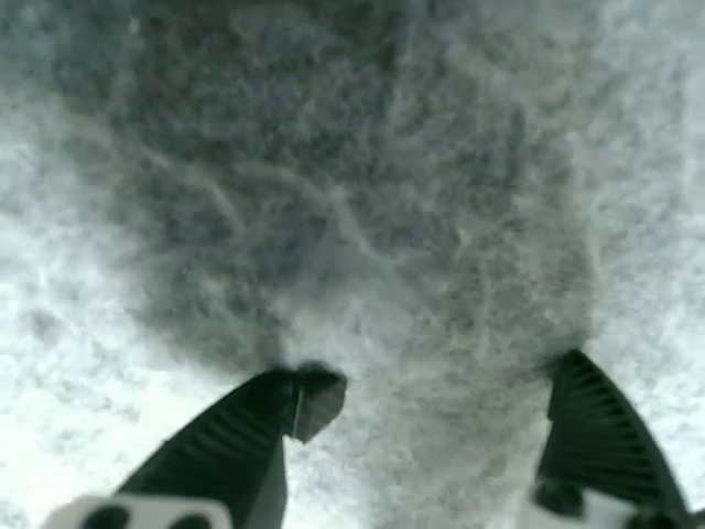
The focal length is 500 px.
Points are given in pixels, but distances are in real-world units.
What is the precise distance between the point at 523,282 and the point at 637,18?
2.24 inches

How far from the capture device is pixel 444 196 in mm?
104

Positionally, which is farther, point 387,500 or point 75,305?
point 387,500

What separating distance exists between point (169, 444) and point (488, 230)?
0.076 m

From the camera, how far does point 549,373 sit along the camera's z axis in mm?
123

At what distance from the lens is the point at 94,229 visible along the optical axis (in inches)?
4.02

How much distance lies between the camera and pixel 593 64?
0.316ft

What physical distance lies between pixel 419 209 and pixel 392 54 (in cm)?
3.1

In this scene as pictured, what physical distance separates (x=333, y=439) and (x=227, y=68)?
0.090 metres

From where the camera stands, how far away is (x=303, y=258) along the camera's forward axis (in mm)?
108

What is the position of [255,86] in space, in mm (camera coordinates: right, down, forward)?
(-18, -34, 93)

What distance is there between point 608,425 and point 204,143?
95 millimetres

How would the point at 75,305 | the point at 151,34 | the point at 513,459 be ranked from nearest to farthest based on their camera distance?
the point at 151,34, the point at 75,305, the point at 513,459

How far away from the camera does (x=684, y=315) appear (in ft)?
0.390

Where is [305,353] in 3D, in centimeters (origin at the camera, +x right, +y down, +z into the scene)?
(-1.1, 2.1, 11.7)

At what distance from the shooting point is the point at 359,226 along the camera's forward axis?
0.347 ft

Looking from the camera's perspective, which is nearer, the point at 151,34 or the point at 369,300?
the point at 151,34

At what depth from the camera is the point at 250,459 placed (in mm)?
90

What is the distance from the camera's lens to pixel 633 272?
4.51 inches

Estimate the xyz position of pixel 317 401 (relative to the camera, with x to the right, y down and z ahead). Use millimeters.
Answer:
(-7, 30, 109)

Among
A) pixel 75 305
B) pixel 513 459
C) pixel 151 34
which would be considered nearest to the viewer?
pixel 151 34

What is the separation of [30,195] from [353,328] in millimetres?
72
